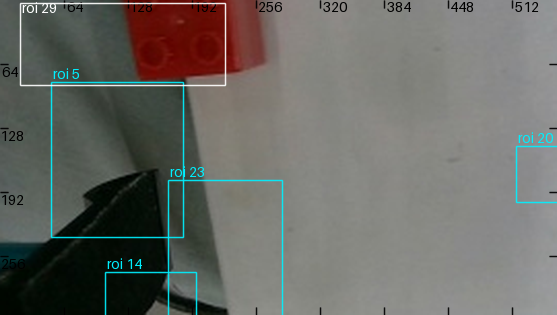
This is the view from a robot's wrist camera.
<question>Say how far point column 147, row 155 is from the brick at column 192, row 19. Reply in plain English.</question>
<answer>Somewhere around 5.9 inches.</answer>
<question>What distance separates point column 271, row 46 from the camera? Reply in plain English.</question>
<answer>Close to 6.5 inches.</answer>
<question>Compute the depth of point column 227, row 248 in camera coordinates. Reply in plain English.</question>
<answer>Looks like 7.3 inches.</answer>
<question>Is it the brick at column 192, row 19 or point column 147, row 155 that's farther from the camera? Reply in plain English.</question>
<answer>My answer is point column 147, row 155.</answer>
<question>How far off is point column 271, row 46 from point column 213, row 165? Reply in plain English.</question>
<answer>~2.0 inches</answer>
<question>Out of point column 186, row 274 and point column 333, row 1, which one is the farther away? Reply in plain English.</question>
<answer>Probably point column 186, row 274.</answer>
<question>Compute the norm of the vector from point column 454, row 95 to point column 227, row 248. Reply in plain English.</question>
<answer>It's about 4.2 inches.</answer>
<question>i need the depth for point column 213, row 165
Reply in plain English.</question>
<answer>Somewhere near 7.1 inches.</answer>
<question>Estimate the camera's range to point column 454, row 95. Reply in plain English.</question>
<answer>Its depth is about 6.3 inches.</answer>
